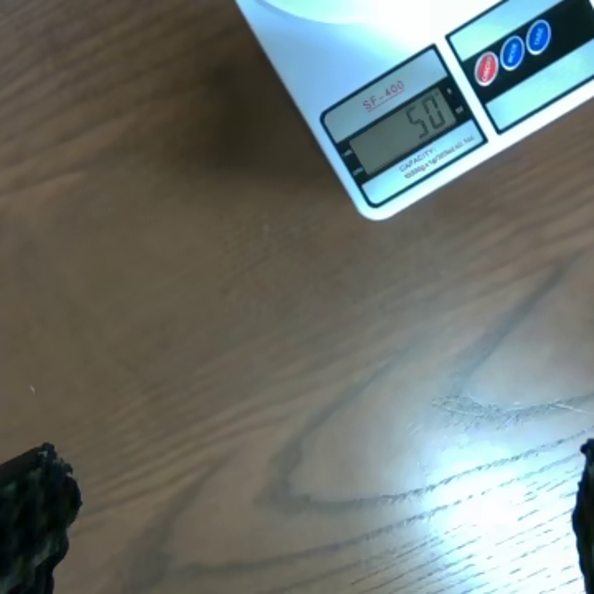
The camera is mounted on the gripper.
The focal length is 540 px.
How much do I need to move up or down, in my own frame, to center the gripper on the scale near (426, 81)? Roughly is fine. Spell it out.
Up: five centimetres.
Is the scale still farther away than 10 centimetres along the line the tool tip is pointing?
Yes.
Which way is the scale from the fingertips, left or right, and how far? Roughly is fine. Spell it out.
Right: five centimetres.
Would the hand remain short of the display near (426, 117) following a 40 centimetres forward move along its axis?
No.
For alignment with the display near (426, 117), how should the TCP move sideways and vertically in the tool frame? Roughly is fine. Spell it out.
Right: five centimetres, then up: four centimetres.
